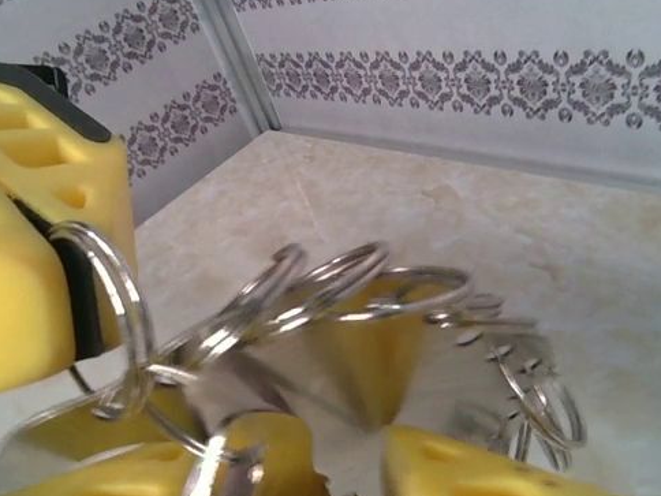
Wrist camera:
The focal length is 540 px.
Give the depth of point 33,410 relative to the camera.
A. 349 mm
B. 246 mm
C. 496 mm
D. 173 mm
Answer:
C.
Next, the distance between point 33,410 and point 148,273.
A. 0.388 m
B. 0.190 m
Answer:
B.
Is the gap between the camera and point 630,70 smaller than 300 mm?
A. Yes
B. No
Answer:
B.
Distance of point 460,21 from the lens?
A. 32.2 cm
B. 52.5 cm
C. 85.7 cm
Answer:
B.
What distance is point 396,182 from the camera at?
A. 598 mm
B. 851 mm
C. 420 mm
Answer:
A.
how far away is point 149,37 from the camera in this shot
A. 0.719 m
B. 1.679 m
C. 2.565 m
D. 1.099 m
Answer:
A.
